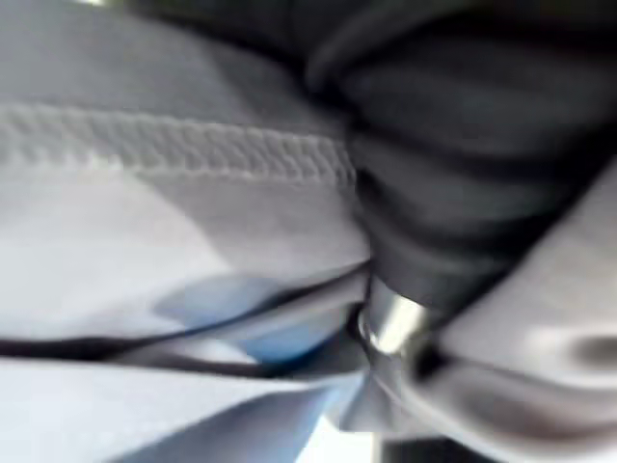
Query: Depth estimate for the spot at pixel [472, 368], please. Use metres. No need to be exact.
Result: Looks like 0.08m.
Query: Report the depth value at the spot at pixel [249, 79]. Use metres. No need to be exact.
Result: Somewhere near 0.07m.
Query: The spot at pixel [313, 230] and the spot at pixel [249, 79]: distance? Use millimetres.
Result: Around 38mm.
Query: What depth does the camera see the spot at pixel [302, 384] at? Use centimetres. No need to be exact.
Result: 9cm, roughly.
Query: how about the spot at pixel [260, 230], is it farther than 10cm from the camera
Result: No
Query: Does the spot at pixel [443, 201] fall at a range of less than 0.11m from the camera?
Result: Yes
